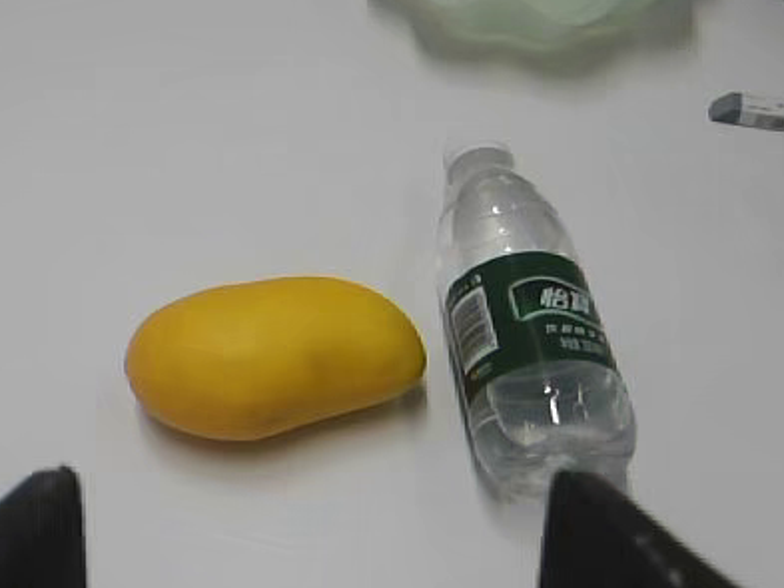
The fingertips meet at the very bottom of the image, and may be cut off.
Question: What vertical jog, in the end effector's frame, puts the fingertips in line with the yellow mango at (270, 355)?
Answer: down by 8.5 cm

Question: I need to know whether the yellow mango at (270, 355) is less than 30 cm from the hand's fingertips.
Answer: yep

